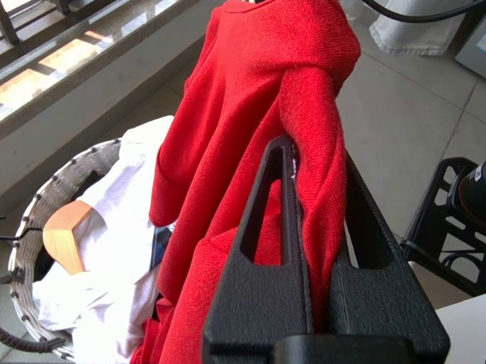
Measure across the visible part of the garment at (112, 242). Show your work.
Actual span ≈ 39.1 cm
Edges: (74, 347), (158, 119)
Span in pixels = sqrt((158 - 74)^2 + (347 - 119)^2) = 243 px
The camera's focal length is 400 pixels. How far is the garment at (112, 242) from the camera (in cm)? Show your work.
Depth = focal length * actual span / span in pixels = 400 * 39.1 / 243 = 64.4 cm
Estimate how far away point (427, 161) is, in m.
1.304
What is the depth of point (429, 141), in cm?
135.2
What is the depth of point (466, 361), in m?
0.297
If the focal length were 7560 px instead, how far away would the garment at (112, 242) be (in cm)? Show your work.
Depth = focal length * actual span / span in pixels = 7560 * 39.1 / 243 = 1216.4 cm
